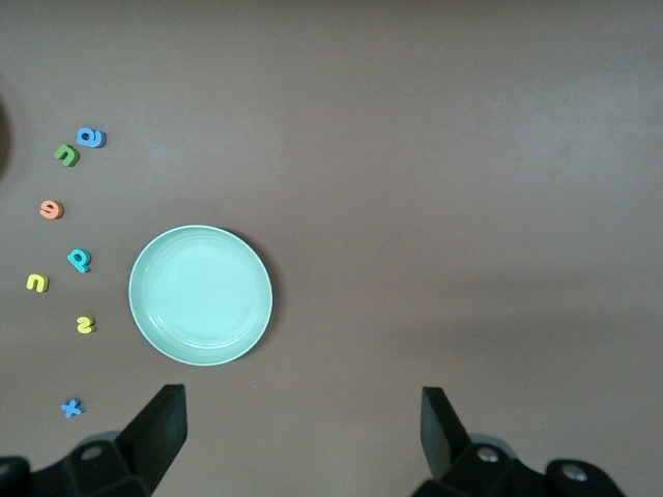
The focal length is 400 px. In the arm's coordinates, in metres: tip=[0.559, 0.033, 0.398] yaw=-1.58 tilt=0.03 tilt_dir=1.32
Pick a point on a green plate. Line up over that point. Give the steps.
Green plate: at (201, 295)
Going straight down, the gripper lands at: (332, 261)
Gap right in the image ≈ -0.188 m
Gap up in the image ≈ -0.047 m
Image right, in the arm's axes = (cos(yaw), sin(yaw)) = (cos(-1.58), sin(-1.58)) = (-0.009, -1.000)
Image up, in the arm's axes = (-sin(yaw), cos(yaw)) = (1.000, -0.009)
Move = gap right × image right + gap up × image up = -0.188 × (-0.009, -1.000) + (-0.047) × (1.000, -0.009) = (-0.045, 0.188) m
Target = tip + move = (0.559, 0.033) + (-0.045, 0.188) = (0.514, 0.221) m
Length of the move = √((-0.045)² + 0.188²) = 0.193 m
Lined up before the move (within 0.02 m)? 0.193 ≥ 0.02, so no
